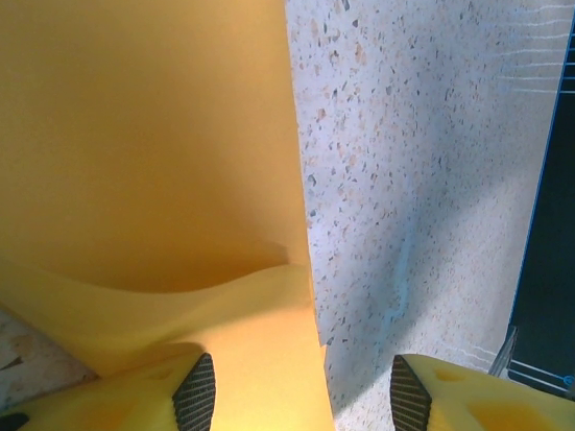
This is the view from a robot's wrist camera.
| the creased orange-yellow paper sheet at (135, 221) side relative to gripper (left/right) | Left |
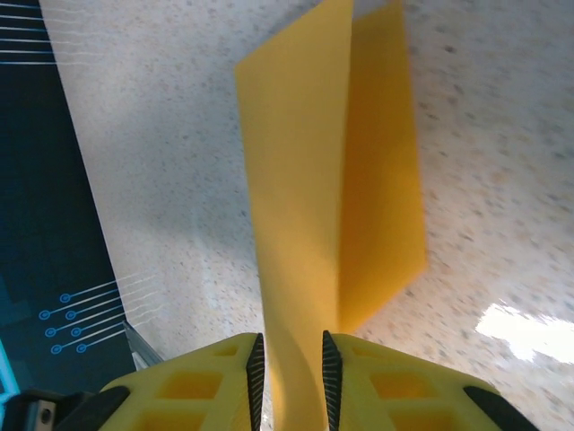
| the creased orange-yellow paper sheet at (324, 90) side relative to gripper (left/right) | Right |
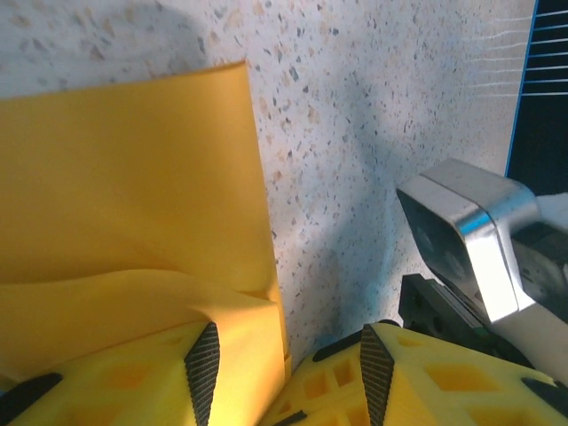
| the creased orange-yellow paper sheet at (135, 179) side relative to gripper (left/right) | Left |
